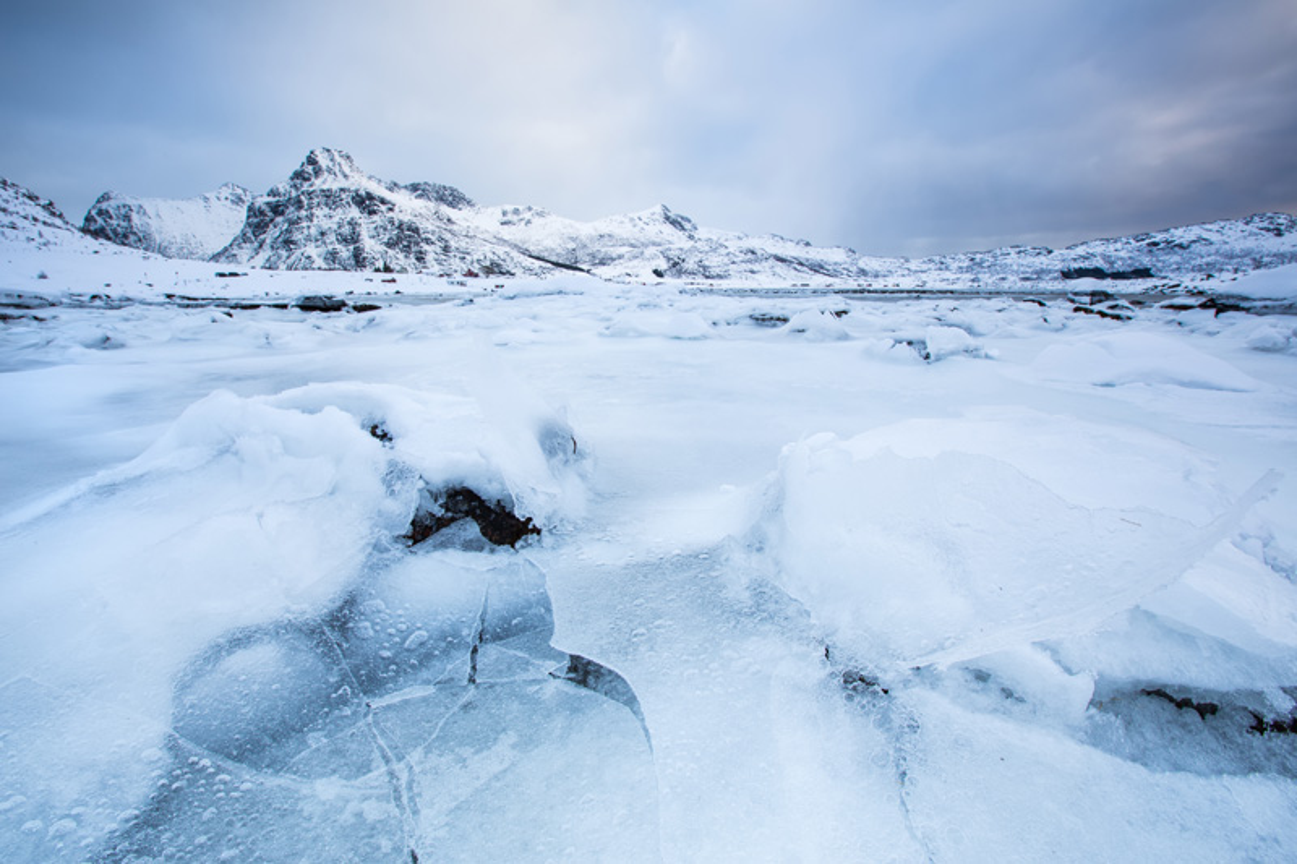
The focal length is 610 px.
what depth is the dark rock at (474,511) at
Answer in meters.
1.399 meters
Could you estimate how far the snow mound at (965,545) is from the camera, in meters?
1.313 meters
